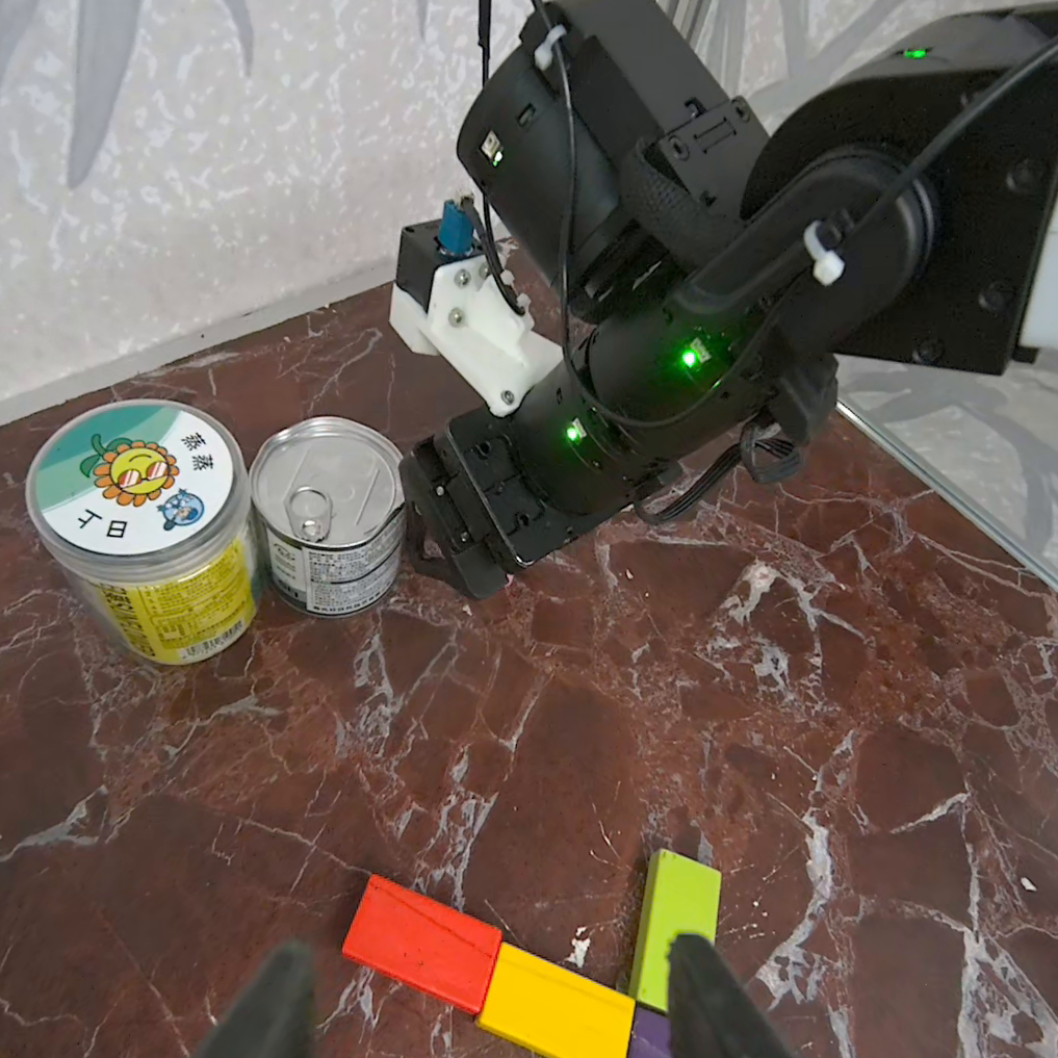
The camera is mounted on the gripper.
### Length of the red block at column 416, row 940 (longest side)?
6.0cm.

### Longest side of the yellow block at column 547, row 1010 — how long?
5.9cm.

